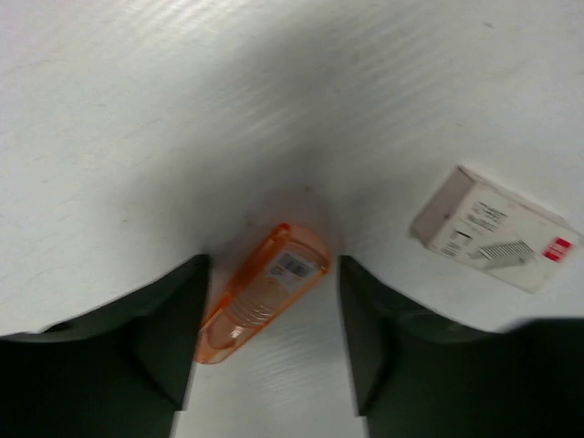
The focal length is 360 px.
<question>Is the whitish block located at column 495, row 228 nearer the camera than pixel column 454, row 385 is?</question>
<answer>No.</answer>
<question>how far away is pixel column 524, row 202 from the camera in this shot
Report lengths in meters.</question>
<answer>About 0.132 meters.</answer>
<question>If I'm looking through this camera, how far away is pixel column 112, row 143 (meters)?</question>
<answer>About 0.125 meters.</answer>
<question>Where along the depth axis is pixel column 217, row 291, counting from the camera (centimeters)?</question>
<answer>About 16.0 centimeters.</answer>
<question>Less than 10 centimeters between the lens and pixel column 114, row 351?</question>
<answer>Yes.</answer>
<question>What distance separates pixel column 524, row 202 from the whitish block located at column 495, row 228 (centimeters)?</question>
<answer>About 1.7 centimeters.</answer>
